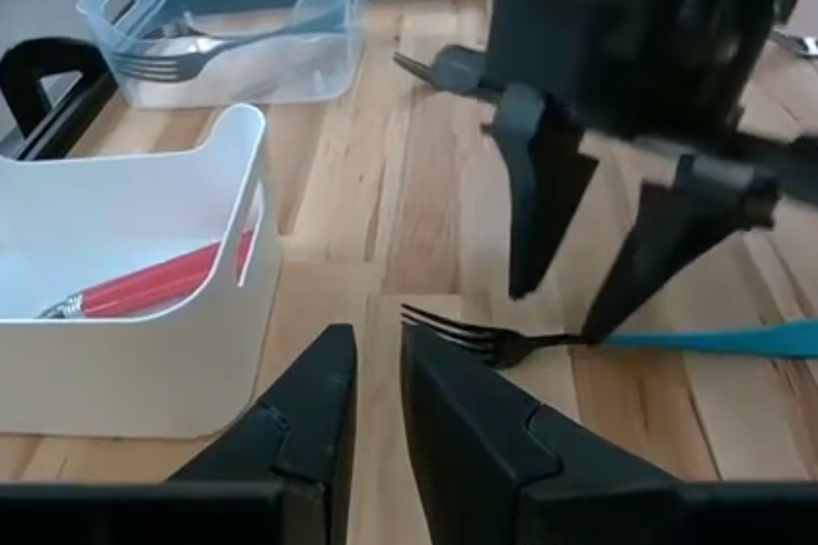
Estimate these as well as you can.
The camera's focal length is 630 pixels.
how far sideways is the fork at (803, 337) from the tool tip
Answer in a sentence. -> In the left-right direction, the fork at (803, 337) is displaced from the claw by 18.2cm right.
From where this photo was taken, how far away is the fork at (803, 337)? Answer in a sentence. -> Relative to the camera, the fork at (803, 337) sits at a depth of 25.1cm.
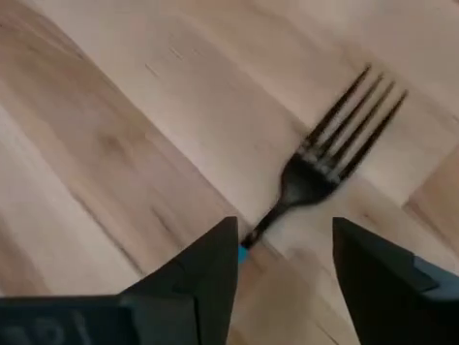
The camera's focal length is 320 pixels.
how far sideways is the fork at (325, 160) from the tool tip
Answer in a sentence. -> In the left-right direction, the fork at (325, 160) is displaced from the claw by 1.6cm right.
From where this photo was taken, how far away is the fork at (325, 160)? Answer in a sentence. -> Relative to the camera, the fork at (325, 160) sits at a depth of 12.4cm.
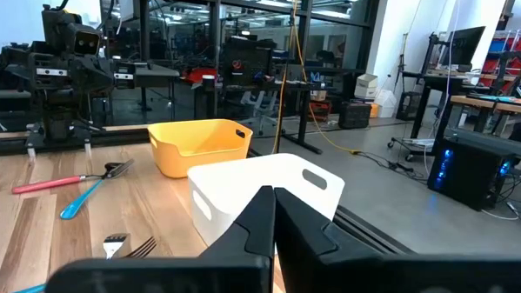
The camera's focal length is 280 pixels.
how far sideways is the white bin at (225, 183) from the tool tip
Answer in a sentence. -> In the left-right direction, the white bin at (225, 183) is displaced from the claw by 4.7cm left.
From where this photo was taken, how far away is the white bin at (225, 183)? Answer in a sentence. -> Relative to the camera, the white bin at (225, 183) sits at a depth of 43.0cm.
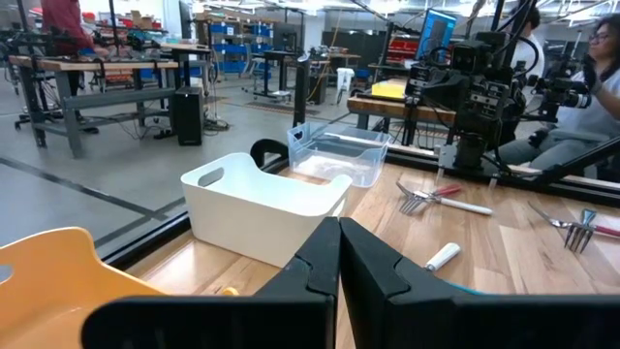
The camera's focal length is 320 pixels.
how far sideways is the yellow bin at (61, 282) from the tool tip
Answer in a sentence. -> In the left-right direction, the yellow bin at (61, 282) is displaced from the claw by 23.3cm left.
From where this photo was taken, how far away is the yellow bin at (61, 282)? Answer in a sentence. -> Relative to the camera, the yellow bin at (61, 282) sits at a depth of 27.6cm.
